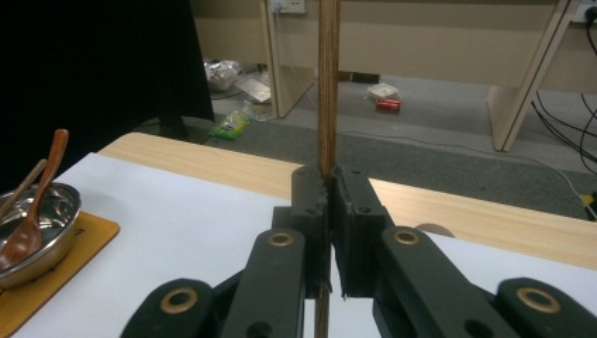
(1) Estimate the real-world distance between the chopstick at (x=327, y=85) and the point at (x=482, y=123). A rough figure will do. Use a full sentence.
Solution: A string stretched from the chopstick at (x=327, y=85) to the point at (x=482, y=123) would measure 195 centimeters.
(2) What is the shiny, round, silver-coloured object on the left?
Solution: It is a metal bowl.
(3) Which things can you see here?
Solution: A black gripper, a thin wooden stick, a metal bowl with a wooden spoon, a yellow-brown board, a table, a white sheet and some items on the floor.
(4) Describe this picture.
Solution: A black gripper holds a thin wooden stick upright over a table covered with a white sheet, with a metal bowl and wooden spoon on the left and clutter on the floor behind.
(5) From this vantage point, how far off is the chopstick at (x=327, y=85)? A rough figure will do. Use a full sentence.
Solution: The estimated depth of the chopstick at (x=327, y=85) from the camera is 8 centimeters.
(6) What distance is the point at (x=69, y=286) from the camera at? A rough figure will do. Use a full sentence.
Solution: The point at (x=69, y=286) lies at roughly 31 centimeters from the camera.
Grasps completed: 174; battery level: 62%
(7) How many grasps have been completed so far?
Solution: 174 grasps
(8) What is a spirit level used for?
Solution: It is used to check whether a surface is perfectly horizontal or vertical.
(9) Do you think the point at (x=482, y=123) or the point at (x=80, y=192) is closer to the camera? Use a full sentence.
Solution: Between the point at (x=482, y=123) and the point at (x=80, y=192), the one more in the foreground is the point at (x=80, y=192).
